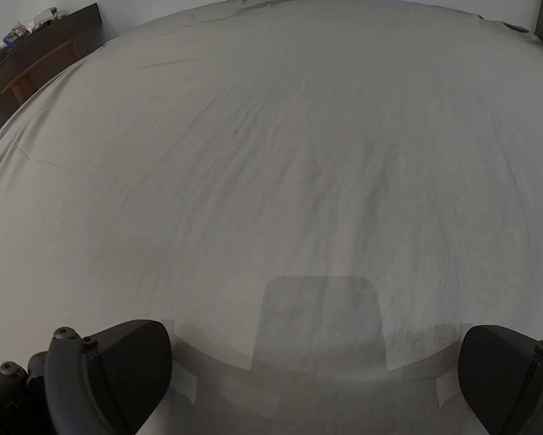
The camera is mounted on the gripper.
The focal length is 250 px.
Along the camera's viewing axis, the spot at pixel (206, 362) is 8 centimetres out.
Of the spot at pixel (411, 213) and the spot at pixel (203, 137), the one sitting further away is the spot at pixel (203, 137).
The spot at pixel (271, 160) lies at roughly 15 centimetres from the camera.
The spot at pixel (311, 117) has a depth from the camera of 17 centimetres.
As the crow flies, the spot at pixel (311, 117) to the spot at pixel (206, 362) is 16 centimetres.
From where the picture was taken, the spot at pixel (180, 248) is about 12 centimetres away.
The spot at pixel (496, 129) has a depth from the camera of 14 centimetres.
